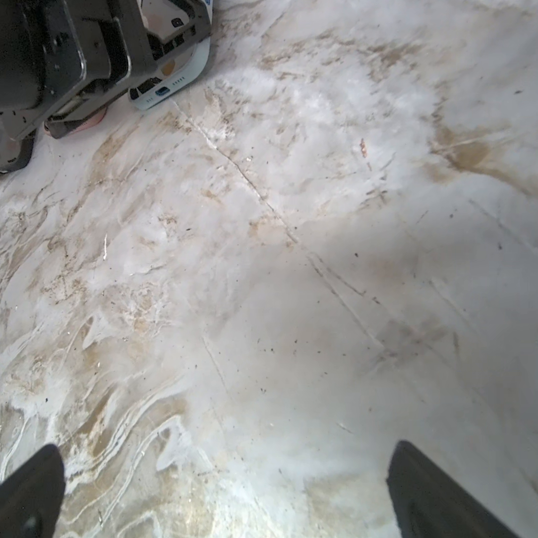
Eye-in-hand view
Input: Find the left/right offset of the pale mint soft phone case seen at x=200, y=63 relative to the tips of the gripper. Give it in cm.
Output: 1.5 cm left
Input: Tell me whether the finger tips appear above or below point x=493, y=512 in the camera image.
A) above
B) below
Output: A) above
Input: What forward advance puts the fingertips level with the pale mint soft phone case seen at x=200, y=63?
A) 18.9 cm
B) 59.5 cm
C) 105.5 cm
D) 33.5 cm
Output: A) 18.9 cm
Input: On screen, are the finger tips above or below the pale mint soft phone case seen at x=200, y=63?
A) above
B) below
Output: B) below
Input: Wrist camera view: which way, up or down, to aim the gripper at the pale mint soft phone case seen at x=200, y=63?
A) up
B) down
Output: A) up
